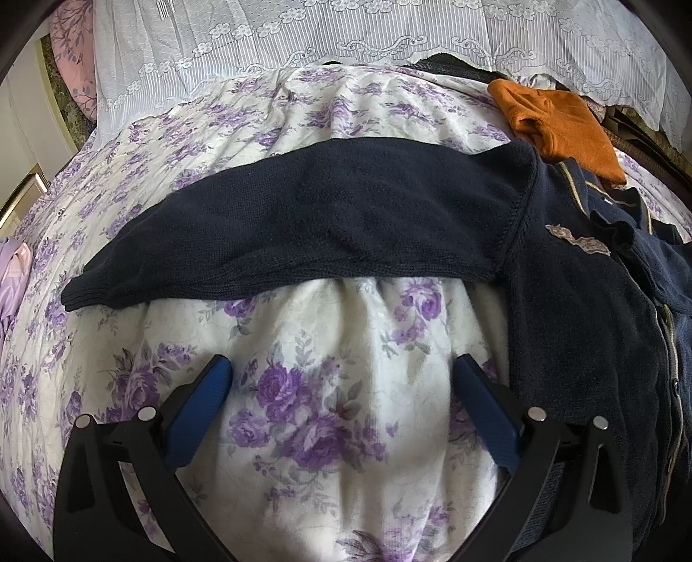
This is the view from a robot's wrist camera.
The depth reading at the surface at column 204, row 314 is 11 centimeters.
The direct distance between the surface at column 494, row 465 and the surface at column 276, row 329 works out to 10 centimeters.
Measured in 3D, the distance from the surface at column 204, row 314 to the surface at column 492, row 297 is 14 centimeters.
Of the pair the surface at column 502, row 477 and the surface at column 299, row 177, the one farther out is the surface at column 299, row 177.
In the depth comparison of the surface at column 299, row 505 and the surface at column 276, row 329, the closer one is the surface at column 299, row 505.
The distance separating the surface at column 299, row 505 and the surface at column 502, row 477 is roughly 8 centimeters.
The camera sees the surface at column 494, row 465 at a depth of 7 centimeters.
